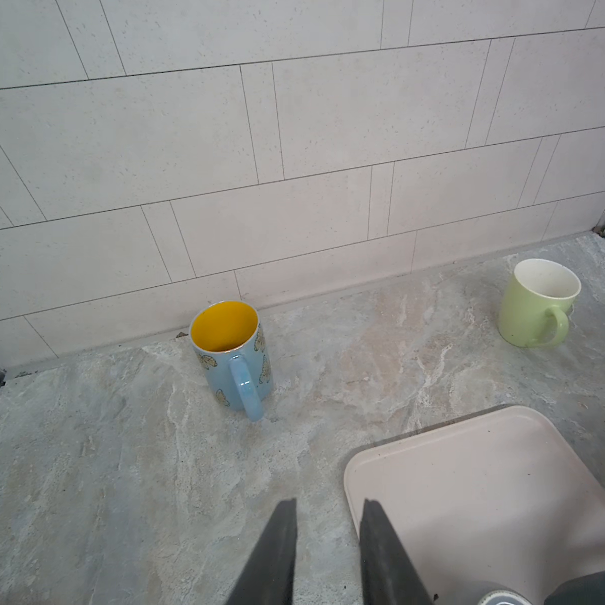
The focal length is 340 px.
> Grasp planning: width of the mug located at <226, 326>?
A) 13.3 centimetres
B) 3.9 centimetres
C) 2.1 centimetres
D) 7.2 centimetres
D
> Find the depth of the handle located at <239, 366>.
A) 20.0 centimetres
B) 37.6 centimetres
B
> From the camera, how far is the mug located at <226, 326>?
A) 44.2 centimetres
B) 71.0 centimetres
A
